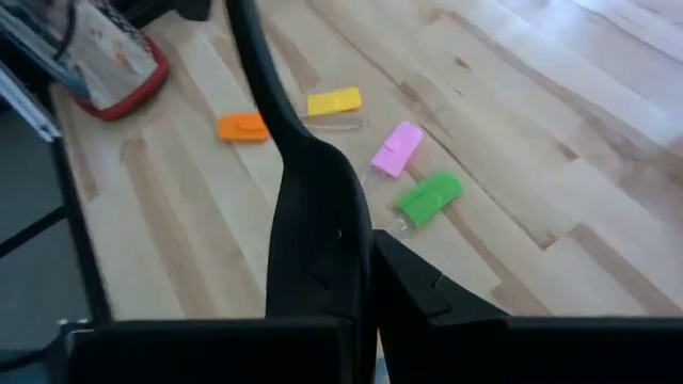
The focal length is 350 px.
**Question:** Please give distance of the surface at [435, 306] from the surface at [556, 210]. No need to be exact.
**Answer:** 30 cm.

**Question:** please estimate depth for the surface at [86, 254]
No need to be exact.
**Answer:** 38 cm.

**Question:** Give me the direct distance from the surface at [313, 104] to the surface at [35, 220]. No need to be exact.
**Answer:** 36 cm.

**Question:** distance from the surface at [86, 254] to the surface at [228, 230]? No need to be exact.
**Answer:** 17 cm.

**Question:** what is distance of the surface at [35, 220] to the camera
No need to be exact.
**Answer:** 41 cm.

